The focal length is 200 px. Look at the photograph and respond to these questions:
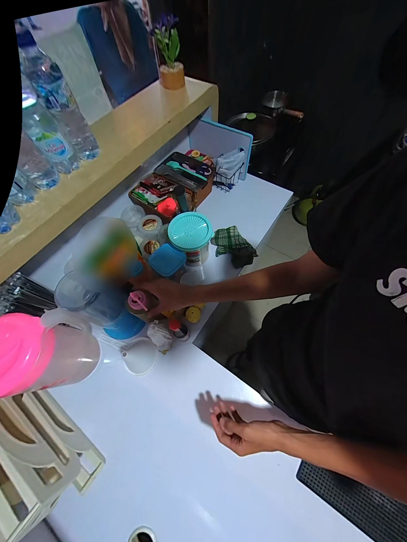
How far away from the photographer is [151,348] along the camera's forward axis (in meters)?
0.590

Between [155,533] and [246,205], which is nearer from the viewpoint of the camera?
[155,533]

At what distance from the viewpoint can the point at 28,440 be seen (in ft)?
1.322

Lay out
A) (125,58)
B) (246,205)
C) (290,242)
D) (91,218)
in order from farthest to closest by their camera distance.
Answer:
(290,242), (125,58), (246,205), (91,218)

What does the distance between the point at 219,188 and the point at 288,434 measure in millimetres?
832

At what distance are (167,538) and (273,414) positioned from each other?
351mm

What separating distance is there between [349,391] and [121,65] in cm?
172.8

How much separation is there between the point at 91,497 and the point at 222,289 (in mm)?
564

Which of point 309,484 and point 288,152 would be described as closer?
point 309,484

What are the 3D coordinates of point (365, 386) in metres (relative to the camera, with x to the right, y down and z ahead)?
(0.216, 0.155, 0.262)

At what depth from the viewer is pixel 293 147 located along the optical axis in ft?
3.702

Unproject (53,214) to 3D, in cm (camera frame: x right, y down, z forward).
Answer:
(-35.4, -13.4, 46.3)

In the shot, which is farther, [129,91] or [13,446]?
[129,91]

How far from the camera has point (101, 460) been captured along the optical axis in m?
0.482

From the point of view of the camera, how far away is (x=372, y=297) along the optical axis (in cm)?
22.8

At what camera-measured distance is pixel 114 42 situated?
3.469 feet

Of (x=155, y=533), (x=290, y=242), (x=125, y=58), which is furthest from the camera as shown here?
(x=290, y=242)

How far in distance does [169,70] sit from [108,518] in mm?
1191

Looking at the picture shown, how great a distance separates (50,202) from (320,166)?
1.501 m

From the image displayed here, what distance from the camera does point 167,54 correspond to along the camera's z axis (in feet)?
1.953

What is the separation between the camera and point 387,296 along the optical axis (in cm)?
21.1

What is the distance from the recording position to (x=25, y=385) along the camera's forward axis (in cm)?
39.1

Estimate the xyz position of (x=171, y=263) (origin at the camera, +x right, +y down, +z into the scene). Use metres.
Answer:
(-0.097, -0.022, 0.598)
